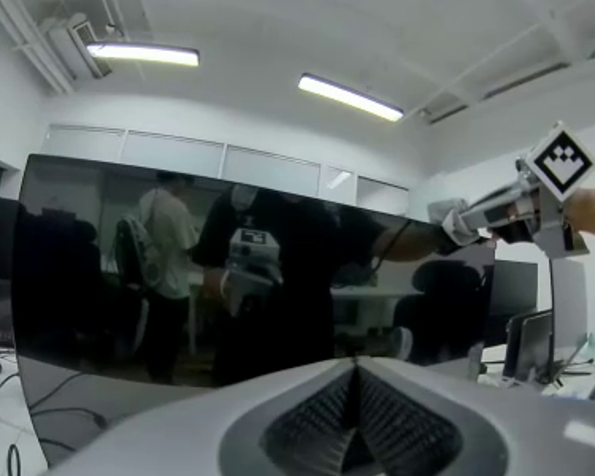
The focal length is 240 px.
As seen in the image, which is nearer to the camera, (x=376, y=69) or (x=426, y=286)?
(x=426, y=286)

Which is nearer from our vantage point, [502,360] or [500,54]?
[502,360]

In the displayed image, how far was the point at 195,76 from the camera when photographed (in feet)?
8.71

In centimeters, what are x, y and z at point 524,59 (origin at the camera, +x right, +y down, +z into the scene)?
(248.6, -215.8, 159.9)

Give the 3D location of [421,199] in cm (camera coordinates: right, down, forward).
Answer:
(169.2, -55.6, 298.6)

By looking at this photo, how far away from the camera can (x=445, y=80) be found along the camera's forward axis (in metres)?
2.27

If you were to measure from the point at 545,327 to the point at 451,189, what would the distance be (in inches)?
96.40

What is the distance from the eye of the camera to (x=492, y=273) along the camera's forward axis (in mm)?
298

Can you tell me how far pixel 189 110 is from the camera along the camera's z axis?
2.64 m

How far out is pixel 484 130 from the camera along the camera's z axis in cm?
239.1

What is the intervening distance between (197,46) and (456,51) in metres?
3.21

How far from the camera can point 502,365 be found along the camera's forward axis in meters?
0.65

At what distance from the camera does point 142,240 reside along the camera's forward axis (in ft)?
0.68

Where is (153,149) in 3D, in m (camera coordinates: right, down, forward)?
(-1.660, -0.983, 2.531)

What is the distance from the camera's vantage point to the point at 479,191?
7.827 ft

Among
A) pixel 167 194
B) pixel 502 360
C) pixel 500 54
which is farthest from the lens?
pixel 500 54

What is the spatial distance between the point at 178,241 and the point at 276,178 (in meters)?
2.72

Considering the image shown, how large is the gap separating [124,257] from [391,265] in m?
0.27

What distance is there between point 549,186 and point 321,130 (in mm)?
3142

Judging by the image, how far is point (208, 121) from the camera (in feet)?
8.81

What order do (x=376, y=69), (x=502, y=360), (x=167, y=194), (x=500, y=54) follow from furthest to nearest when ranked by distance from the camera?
(x=376, y=69)
(x=500, y=54)
(x=502, y=360)
(x=167, y=194)

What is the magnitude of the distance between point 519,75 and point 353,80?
2.21m
